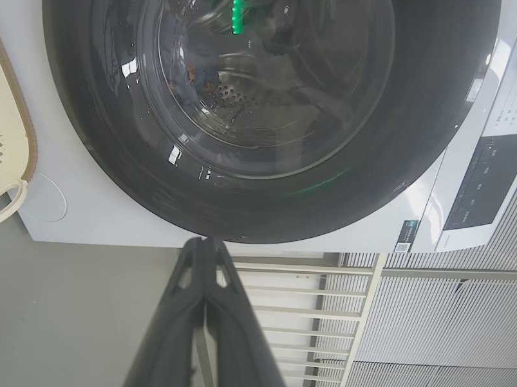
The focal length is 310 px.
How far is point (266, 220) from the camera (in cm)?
42.7
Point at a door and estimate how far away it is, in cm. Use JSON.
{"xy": [103, 125], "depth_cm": 37.8}
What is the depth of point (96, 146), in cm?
39.4
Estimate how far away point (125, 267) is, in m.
1.02
